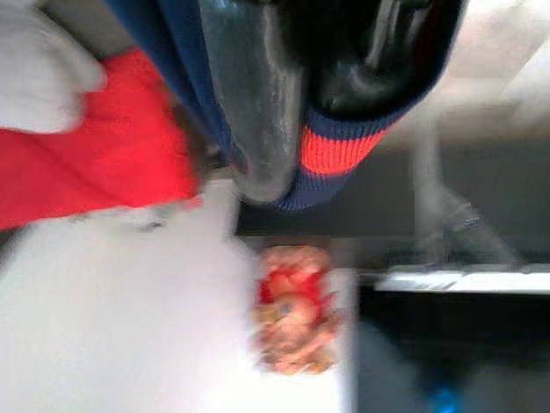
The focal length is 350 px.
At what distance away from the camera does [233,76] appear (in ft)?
0.235

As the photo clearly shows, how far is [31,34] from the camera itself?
53.3 centimetres

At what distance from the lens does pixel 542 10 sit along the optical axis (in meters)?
0.947

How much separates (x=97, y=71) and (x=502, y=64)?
1177 mm

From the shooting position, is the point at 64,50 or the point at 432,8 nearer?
the point at 432,8

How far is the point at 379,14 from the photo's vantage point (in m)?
0.062

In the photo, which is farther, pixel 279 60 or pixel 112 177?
pixel 112 177

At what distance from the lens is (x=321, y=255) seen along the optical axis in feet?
3.897

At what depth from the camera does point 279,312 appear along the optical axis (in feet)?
3.580

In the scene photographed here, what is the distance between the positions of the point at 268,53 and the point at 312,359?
1.148 metres

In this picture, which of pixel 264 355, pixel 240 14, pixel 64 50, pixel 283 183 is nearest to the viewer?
pixel 240 14

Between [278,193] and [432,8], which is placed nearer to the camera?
[432,8]

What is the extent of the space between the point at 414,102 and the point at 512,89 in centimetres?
142.9

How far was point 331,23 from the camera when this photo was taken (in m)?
0.063

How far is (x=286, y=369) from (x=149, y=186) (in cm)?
68.7

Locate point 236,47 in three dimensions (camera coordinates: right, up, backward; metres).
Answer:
(-0.007, 0.029, -0.064)

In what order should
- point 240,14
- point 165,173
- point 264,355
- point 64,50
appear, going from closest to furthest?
point 240,14
point 64,50
point 165,173
point 264,355

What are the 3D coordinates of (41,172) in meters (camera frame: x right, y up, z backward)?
(-0.590, 0.086, -0.875)

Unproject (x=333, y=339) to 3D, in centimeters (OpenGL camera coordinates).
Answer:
(19.4, -44.4, -116.2)

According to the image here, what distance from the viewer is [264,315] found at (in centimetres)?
112.9

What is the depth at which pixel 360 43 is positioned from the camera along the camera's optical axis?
0.069 m

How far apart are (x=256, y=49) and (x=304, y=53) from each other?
0.010m
